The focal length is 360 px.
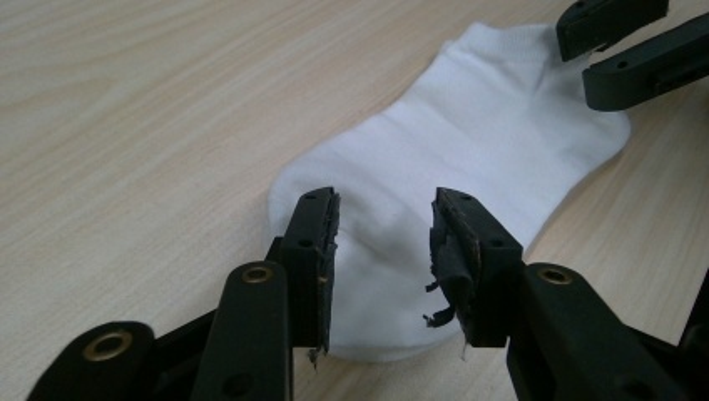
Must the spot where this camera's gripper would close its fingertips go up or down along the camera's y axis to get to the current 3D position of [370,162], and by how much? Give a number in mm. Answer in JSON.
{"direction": "up", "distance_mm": 23}

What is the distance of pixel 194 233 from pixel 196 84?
74 mm

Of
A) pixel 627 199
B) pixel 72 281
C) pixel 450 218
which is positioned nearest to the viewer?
pixel 450 218

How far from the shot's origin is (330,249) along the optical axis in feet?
0.283

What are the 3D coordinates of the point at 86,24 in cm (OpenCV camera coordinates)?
(-12.9, -8.5, 17.3)

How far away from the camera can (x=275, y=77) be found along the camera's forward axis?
172 millimetres

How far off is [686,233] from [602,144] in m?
0.052

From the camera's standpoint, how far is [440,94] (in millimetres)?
172

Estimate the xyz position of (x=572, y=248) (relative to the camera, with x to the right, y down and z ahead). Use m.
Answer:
(0.090, 0.020, 0.149)

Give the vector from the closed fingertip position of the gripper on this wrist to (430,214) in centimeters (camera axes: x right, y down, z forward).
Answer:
(1.9, -0.2, 2.2)

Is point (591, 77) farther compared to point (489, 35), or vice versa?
point (489, 35)

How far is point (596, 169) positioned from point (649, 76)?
5.0 cm

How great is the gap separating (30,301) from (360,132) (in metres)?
0.129

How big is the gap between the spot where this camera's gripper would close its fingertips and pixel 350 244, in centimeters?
1.8

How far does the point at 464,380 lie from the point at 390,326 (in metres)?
0.030

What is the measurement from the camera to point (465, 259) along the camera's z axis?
81mm

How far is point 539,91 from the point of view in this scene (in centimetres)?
18.2

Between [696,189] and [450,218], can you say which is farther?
[696,189]

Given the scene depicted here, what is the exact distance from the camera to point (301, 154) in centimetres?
15.3

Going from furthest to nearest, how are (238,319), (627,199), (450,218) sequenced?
(627,199), (450,218), (238,319)

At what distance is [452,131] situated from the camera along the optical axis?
16.5 centimetres

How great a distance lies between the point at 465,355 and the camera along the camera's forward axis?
124mm

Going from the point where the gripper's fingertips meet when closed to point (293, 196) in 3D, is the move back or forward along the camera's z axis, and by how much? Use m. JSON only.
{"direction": "forward", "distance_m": 0.019}

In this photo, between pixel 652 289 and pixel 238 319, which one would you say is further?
pixel 652 289

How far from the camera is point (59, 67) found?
0.159 meters

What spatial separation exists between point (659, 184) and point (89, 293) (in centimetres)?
24.1

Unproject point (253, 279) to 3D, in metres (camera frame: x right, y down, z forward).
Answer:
(-0.020, 0.015, 0.070)
